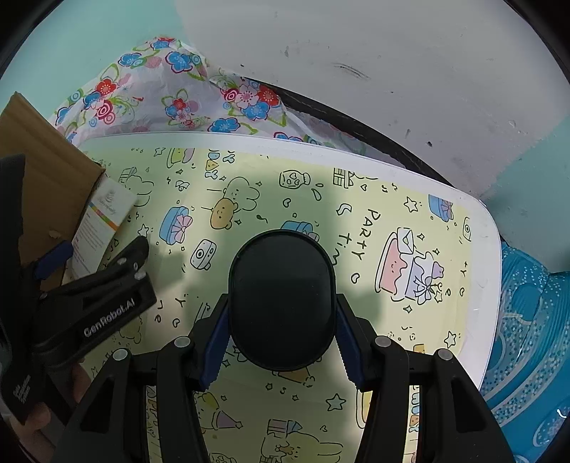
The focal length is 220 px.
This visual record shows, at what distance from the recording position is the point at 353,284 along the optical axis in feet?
0.489

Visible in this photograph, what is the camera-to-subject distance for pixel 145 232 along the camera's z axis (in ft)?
0.544

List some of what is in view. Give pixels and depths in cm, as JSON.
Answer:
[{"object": "dark oval case", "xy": [281, 299], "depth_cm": 11.1}]

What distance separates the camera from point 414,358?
0.068 metres

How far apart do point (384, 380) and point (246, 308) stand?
76 millimetres

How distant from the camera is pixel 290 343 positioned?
10.5 cm

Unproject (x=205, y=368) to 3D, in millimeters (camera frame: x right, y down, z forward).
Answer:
(-30, 48, 70)

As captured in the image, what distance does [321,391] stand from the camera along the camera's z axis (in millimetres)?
127

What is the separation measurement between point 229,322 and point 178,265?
0.078 meters

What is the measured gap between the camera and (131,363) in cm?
6.2

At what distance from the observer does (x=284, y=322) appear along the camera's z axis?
0.108m

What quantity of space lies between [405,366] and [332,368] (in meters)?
0.085

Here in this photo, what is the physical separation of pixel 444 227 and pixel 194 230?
212mm

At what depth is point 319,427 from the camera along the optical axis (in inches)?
4.63

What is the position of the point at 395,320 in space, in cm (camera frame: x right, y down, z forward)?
(8.2, 5.8, 13.8)
